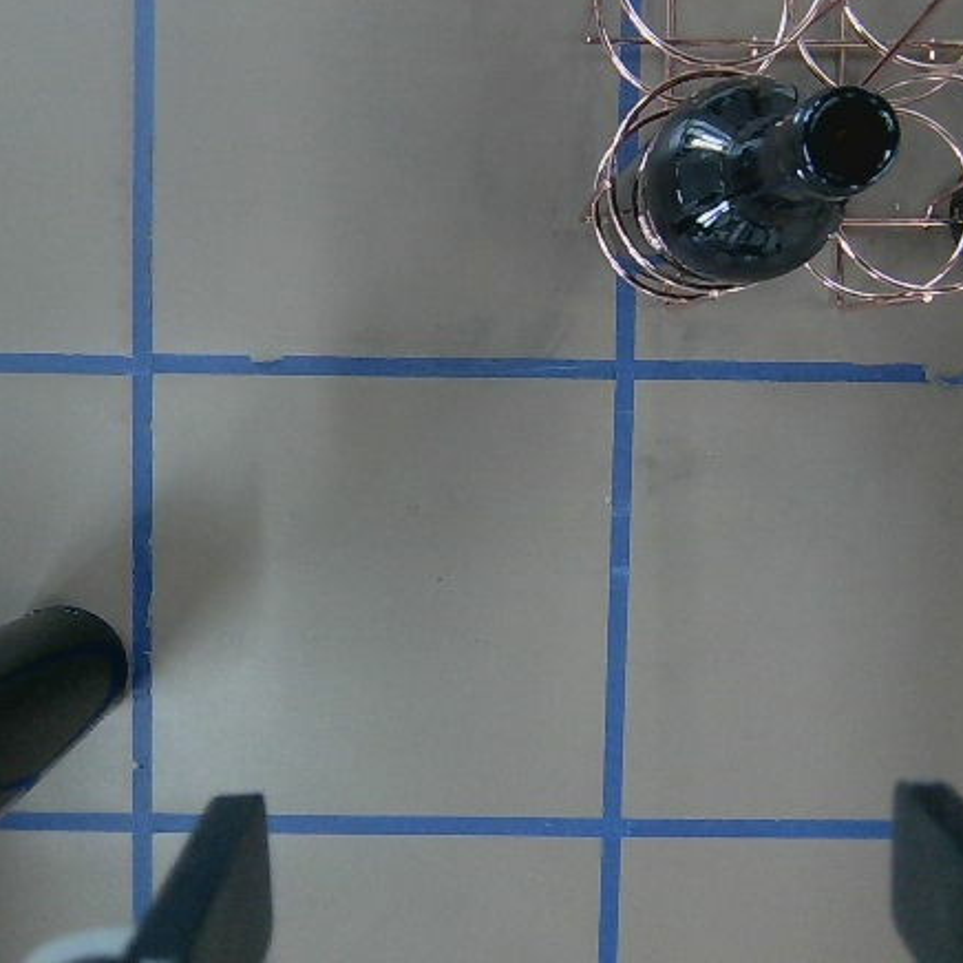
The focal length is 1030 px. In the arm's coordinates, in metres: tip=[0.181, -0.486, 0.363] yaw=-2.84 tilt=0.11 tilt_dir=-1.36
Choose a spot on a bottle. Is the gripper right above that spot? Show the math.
Bottle: pixel (741, 188)
Going straight down, the gripper lands at: (517, 546)
Offset right in the image ≈ 0.071 m
Offset up in the image ≈ 0.136 m
Image right, in the arm's axes = (cos(yaw), sin(yaw)) = (cos(-2.84), sin(-2.84)) = (-0.955, -0.297)
Image up, in the arm's axes = (-sin(yaw), cos(yaw)) = (0.297, -0.955)
Move = offset right · image right + offset up · image up = 0.071 · (-0.955, -0.297) + 0.136 · (0.297, -0.955) = (-0.027, -0.151) m
Goal = tip + move = (0.181, -0.486) + (-0.027, -0.151) = (0.154, -0.637) m
Length of the move = √((-0.027)² + (-0.151)²) = 0.153 m
Lined up (within 0.02 m)? 0.153 ≥ 0.02, so no
